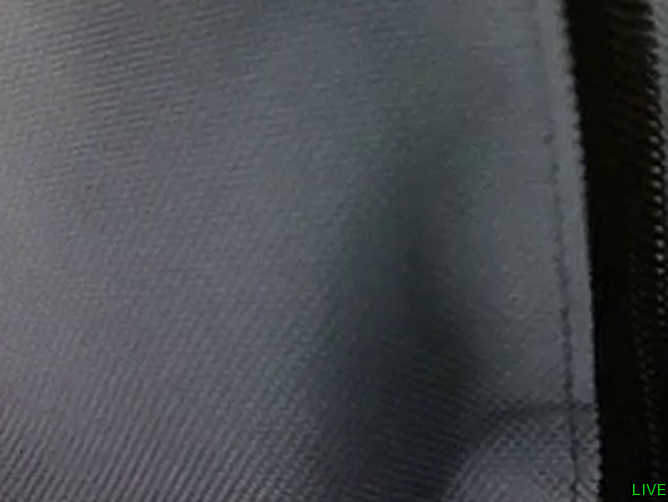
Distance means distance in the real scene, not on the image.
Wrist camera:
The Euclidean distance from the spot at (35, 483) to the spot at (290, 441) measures 4 cm.
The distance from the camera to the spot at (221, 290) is 10 cm.
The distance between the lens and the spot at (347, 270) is 10 cm.
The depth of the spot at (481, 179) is 10 cm.
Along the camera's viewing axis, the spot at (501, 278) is 9 cm out.
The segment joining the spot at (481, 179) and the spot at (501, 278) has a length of 1 cm.
